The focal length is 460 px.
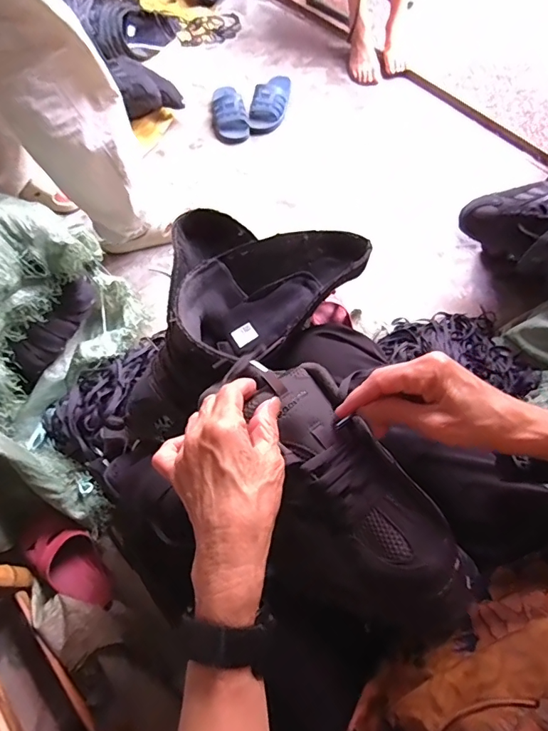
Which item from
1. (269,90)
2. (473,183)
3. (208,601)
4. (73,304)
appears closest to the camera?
(208,601)

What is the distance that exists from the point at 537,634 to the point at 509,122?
1.522m

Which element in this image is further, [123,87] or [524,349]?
[123,87]

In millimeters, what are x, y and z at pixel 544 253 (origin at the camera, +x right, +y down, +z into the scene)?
(507, -208, 850)

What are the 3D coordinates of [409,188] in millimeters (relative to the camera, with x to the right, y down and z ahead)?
(376, -483, 1282)

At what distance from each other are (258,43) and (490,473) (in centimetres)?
174.3

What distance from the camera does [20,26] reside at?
32.30 inches

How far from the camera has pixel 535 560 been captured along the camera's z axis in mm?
349

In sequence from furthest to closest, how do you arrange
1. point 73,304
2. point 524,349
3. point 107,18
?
point 107,18 > point 73,304 > point 524,349

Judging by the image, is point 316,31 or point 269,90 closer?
point 269,90

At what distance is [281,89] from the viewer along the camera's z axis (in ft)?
4.792

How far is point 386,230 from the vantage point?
1.221m

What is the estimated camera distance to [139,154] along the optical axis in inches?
42.69

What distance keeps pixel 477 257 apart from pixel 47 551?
1.104 metres

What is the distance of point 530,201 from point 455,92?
2.476 feet

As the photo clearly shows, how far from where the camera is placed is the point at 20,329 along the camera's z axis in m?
0.930

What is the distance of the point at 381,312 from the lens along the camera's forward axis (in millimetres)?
1047

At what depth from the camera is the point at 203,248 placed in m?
0.608

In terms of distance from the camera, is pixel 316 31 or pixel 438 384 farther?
pixel 316 31

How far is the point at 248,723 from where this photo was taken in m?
0.241

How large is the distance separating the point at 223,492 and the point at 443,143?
1387mm

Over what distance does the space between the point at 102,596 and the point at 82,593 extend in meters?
0.038

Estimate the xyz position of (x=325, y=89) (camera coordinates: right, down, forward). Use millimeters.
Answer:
(165, -861, 1494)
